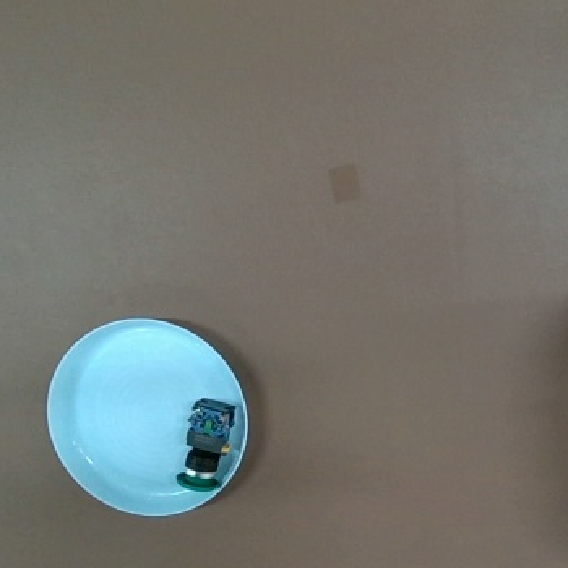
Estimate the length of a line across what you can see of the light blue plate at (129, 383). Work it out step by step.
Real span ~ 18.4 cm
Edge pixels: (80, 484), (214, 350)
Span in pixels = sqrt((214 - 80)**2 + (484 - 350)**2) = 190 px
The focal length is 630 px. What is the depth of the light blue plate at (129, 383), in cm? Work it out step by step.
Distance from the camera = focal length * real span / span in pixels = 630 * 18.4 / 190 = 61.0 cm
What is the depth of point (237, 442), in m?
0.576
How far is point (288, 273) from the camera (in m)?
0.559
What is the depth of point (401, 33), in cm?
51.9
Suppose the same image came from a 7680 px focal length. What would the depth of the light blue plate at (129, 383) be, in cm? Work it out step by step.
Distance from the camera = focal length * real span / span in pixels = 7680 * 18.4 / 190 = 743.7 cm
